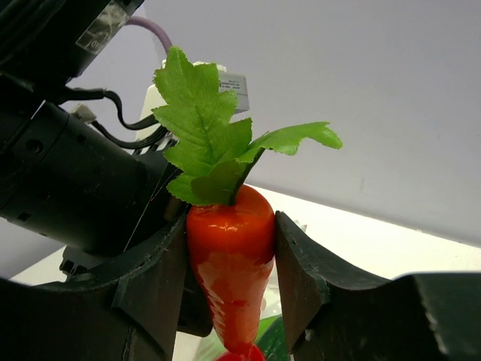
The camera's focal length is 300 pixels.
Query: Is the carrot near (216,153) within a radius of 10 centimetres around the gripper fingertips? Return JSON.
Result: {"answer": true}
